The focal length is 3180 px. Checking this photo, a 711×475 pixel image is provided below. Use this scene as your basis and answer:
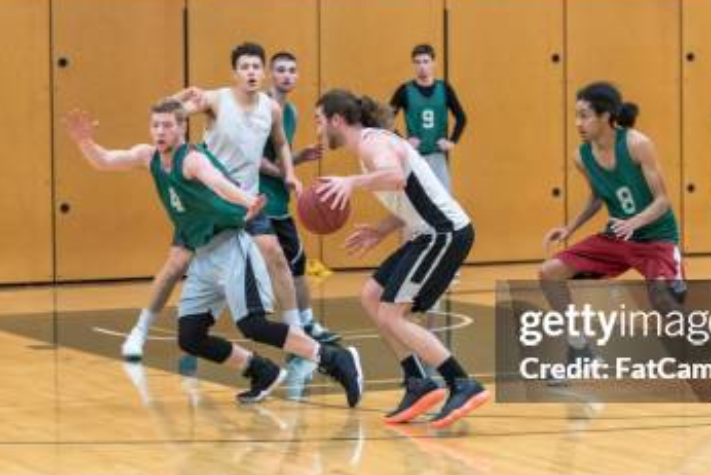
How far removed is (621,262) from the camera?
15.6 m

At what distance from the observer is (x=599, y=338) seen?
19.0 m

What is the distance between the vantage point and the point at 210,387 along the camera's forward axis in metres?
16.3

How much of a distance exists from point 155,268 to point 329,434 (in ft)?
40.8

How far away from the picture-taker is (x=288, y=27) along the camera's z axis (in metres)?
26.6

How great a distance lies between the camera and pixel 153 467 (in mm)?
12602

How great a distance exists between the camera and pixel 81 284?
84.9 ft

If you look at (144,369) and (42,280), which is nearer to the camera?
(144,369)

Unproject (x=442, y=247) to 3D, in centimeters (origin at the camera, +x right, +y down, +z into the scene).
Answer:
(38, 4, 1389)

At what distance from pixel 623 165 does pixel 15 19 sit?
10.6m

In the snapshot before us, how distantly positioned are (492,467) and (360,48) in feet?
48.1

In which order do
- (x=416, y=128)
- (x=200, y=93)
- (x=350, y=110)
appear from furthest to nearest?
(x=416, y=128)
(x=200, y=93)
(x=350, y=110)

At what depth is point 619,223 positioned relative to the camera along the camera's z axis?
1531 centimetres

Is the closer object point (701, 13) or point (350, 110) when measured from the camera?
point (350, 110)

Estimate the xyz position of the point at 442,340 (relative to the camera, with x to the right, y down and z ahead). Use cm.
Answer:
(53, 62, 1937)

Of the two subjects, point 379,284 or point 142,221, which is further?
point 142,221

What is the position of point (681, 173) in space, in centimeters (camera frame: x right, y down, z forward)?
(296, -58, 2890)

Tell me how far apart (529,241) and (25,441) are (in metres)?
14.7

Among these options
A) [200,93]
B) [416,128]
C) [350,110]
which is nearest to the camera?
[350,110]

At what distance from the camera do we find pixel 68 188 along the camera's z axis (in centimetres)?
2573

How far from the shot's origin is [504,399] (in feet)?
50.6

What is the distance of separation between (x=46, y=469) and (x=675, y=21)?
16892 millimetres

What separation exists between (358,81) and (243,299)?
1249cm
